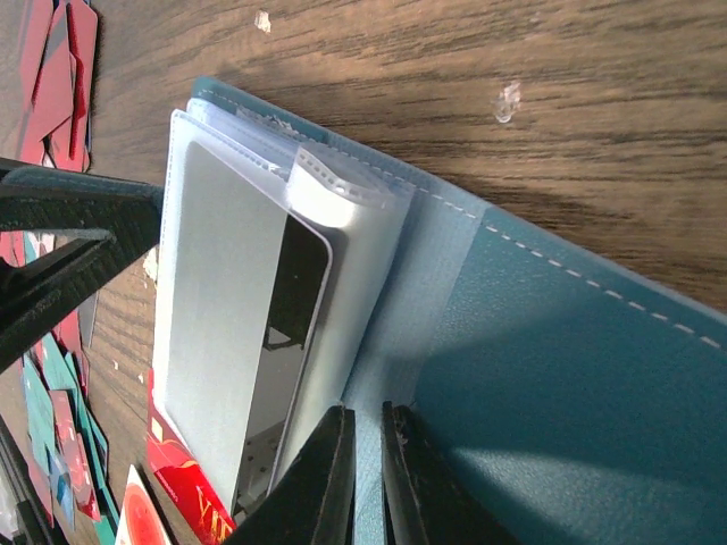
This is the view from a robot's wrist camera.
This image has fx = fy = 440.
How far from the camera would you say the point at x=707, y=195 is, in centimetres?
5.8 cm, roughly.
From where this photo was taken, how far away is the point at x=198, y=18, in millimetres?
Roughly 139 mm from the viewpoint.
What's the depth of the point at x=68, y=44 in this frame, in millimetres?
It's about 216 mm away.
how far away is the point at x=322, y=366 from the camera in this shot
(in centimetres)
Around 8.8 cm.
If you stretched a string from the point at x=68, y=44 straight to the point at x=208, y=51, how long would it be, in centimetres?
I get 13.2 cm.
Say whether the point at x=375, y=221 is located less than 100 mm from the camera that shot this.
yes
